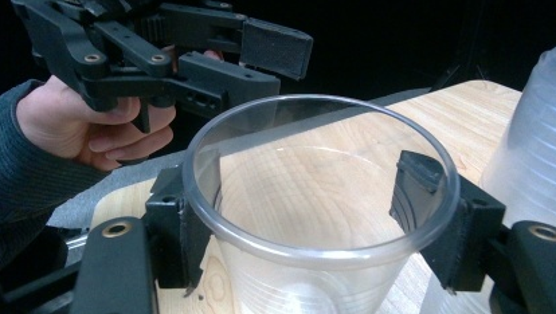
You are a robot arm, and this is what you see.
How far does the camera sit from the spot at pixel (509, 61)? 117.5 centimeters
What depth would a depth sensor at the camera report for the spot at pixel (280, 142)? 9.9 centimeters
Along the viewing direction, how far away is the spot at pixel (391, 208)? 9.0 centimeters
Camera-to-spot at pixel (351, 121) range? 9.3 centimeters
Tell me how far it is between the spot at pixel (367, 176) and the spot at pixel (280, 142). 3.1 centimeters
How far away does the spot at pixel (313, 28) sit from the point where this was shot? 106.5 centimeters
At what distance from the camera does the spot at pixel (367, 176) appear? 9.5 centimeters
